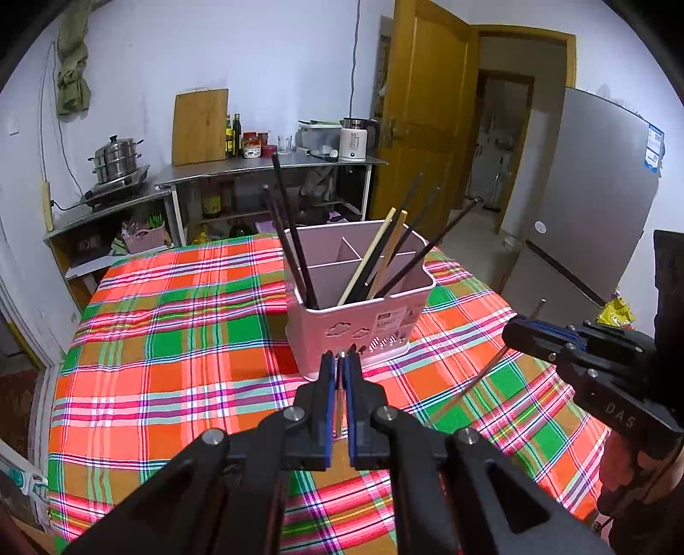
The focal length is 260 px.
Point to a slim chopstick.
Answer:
[340, 355]

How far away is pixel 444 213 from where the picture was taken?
6.464 ft

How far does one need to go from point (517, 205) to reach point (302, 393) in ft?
10.44

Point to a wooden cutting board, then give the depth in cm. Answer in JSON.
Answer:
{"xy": [200, 127], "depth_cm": 109.0}

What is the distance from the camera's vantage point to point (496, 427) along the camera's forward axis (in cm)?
23.9

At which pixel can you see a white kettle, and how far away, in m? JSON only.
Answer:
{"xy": [354, 142], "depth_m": 1.178}

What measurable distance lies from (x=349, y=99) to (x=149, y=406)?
6.098 feet

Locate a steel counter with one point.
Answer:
(273,169)

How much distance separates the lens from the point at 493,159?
3001mm

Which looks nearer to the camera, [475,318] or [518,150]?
[475,318]

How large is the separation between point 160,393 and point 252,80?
1605mm

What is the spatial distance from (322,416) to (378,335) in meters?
0.21

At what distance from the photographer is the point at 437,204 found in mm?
1857

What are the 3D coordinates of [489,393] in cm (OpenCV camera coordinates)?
(19.1, 12.7, 27.6)

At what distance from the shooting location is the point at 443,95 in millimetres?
1269

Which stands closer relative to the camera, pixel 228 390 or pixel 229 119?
pixel 228 390

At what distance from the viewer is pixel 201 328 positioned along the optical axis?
31.5 centimetres

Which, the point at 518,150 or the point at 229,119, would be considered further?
the point at 518,150

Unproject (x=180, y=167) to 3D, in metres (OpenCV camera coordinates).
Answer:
(-0.844, -0.675, 1.107)

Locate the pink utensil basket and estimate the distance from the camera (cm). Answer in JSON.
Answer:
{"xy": [359, 324], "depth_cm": 25.2}

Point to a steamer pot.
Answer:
[116,160]

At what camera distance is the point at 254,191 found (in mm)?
1411

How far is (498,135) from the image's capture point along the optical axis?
2763 millimetres
